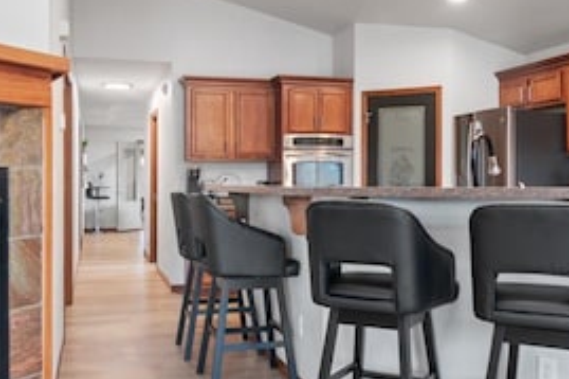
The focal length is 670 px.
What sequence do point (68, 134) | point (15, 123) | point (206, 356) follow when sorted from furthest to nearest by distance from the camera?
1. point (68, 134)
2. point (206, 356)
3. point (15, 123)

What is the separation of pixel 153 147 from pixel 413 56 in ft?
13.4

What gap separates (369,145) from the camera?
20.7 ft

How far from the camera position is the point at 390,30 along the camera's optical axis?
246 inches

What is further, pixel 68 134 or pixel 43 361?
pixel 68 134

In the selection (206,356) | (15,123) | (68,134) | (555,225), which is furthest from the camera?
(68,134)

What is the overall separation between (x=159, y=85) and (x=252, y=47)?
5.42 feet

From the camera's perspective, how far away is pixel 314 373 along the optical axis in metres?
3.15

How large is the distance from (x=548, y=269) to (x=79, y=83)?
7.25 meters

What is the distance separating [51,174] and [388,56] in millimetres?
4093

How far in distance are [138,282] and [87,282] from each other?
0.54 meters

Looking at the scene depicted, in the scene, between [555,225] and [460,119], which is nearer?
[555,225]

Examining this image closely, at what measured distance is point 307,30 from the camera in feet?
22.2

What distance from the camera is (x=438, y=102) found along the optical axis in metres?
6.11

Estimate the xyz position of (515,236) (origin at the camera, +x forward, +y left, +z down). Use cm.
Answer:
(206, -72, 15)

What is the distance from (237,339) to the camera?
440 centimetres

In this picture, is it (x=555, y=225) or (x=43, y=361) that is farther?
(x=43, y=361)

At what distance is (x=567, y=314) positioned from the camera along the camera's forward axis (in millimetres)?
2025

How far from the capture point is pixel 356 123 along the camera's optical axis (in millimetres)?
6294

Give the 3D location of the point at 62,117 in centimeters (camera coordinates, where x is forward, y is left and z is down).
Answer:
(434, 143, -46)

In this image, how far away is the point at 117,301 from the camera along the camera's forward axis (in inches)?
229

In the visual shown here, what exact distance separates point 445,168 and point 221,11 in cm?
263

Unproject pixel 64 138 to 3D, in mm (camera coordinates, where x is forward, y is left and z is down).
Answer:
(4985, 1625, -371)
